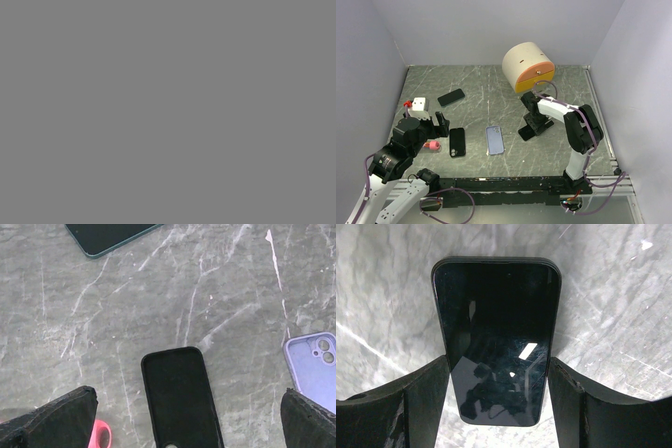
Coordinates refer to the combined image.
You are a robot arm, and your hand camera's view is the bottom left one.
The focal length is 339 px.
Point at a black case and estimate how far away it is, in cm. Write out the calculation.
Pixel: (182, 414)
Edge pixels: (151, 420), (215, 407)
Span in pixels = sqrt((215 - 151)**2 + (420 - 407)**2) = 65 px
Real span ~ 7.6 cm
Depth = focal length * real span / span in pixels = 339 * 7.6 / 65 = 39.6 cm
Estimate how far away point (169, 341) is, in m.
0.425
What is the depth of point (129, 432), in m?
0.387
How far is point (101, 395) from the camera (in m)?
0.394
